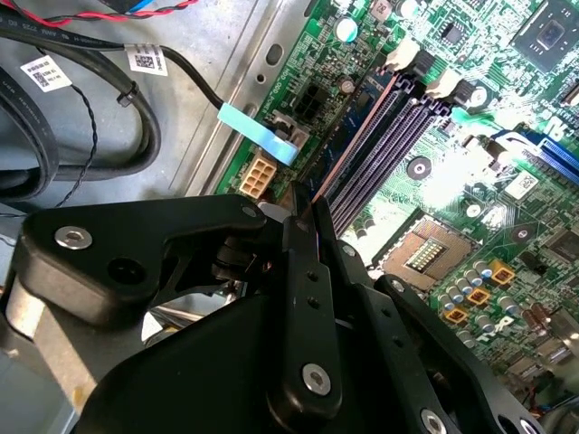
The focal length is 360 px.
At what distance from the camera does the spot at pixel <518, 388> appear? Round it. The camera is 10 inches from the spot at pixel <518, 388>.
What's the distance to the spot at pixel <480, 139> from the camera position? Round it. The camera is 7 inches from the spot at pixel <480, 139>.
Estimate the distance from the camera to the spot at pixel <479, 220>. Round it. I'd estimate 7 inches.
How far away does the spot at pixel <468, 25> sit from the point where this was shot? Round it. 6 inches or so.
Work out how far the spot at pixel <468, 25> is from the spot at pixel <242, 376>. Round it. I'd say 6 inches.
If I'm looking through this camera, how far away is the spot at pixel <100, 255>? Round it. Looks like 3 inches.
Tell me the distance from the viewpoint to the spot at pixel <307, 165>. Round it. 7 inches or so.
